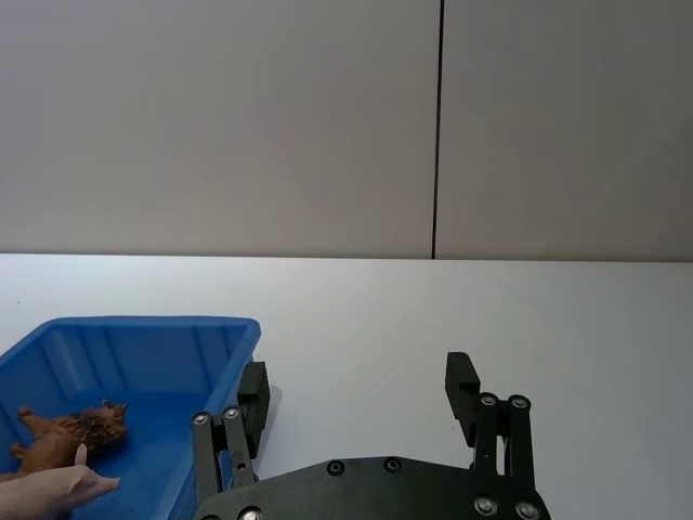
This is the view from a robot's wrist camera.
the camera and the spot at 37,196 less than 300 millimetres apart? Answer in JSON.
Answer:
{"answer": false}
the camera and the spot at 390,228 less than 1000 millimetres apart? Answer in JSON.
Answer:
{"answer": true}
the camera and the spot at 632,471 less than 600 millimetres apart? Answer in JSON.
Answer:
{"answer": true}
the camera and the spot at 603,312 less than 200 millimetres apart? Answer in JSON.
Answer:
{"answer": false}
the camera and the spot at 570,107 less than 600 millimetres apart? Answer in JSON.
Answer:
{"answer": true}
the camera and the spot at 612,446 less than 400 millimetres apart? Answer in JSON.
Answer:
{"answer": true}
